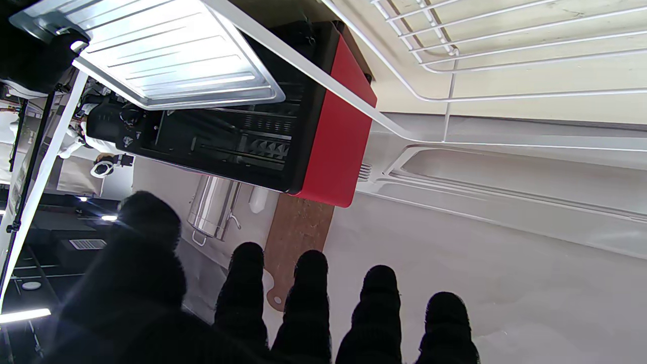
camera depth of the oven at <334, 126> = 30 centimetres.
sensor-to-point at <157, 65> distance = 29 centimetres.
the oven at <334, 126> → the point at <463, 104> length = 24 centimetres.
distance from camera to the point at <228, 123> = 50 centimetres.
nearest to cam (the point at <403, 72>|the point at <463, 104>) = The point at <403, 72>.
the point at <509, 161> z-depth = 44 centimetres.
